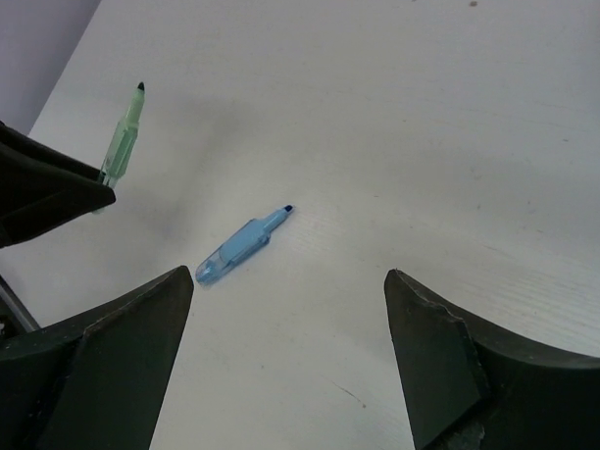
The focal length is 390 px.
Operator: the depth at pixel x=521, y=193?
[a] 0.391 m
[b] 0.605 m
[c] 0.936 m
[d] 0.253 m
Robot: [d] 0.253 m
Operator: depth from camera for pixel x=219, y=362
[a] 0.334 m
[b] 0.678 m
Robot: [a] 0.334 m
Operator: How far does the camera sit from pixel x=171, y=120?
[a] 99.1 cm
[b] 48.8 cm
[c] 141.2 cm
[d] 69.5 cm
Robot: [b] 48.8 cm
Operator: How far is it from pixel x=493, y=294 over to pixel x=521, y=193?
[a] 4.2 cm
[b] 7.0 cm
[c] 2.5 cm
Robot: [b] 7.0 cm
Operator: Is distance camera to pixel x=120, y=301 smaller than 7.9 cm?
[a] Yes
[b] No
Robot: [b] No
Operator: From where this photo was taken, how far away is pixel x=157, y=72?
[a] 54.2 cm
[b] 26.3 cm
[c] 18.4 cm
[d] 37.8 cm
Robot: [a] 54.2 cm
